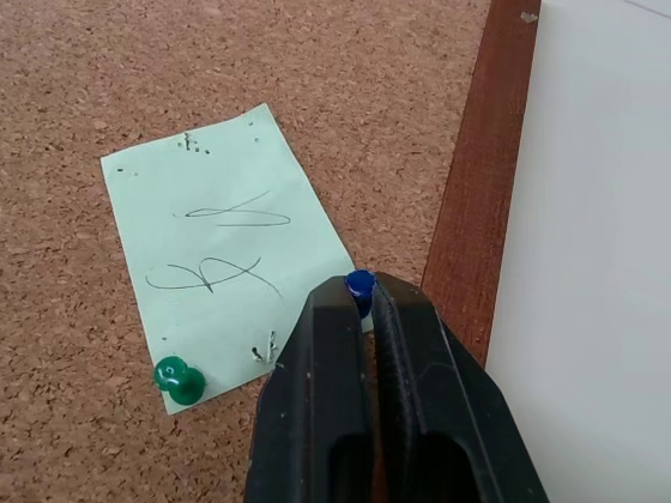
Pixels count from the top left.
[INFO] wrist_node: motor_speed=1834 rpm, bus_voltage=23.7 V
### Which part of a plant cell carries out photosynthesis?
the chloroplast

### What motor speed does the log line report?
1834 rpm

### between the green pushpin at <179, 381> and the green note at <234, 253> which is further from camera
the green note

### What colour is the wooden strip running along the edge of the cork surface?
reddish brown

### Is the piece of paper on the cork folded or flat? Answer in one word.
Flat

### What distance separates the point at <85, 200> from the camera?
approx. 12.1 cm

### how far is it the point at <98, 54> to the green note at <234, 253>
approx. 9.0 cm

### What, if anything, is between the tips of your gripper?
A blue pushpin is between the tips of my gripper.

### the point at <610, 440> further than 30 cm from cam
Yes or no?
no

